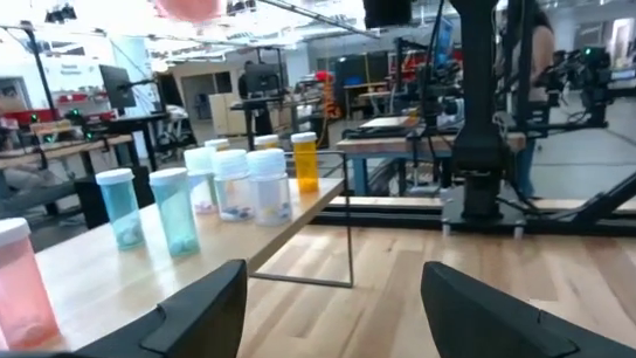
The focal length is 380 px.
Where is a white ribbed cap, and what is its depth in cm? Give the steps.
Position in the image: (228, 159)
Endpoints: (212, 166), (246, 162)
Span in pixels = sqrt((246 - 212)^2 + (166 - 162)^2) = 34 px
Real span: about 3.0 cm
Distance = focal length * real span / span in pixels = 380 * 3.0 / 34 = 33.5 cm
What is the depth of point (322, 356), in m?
0.38
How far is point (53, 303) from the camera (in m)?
0.23
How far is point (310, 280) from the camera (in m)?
0.53
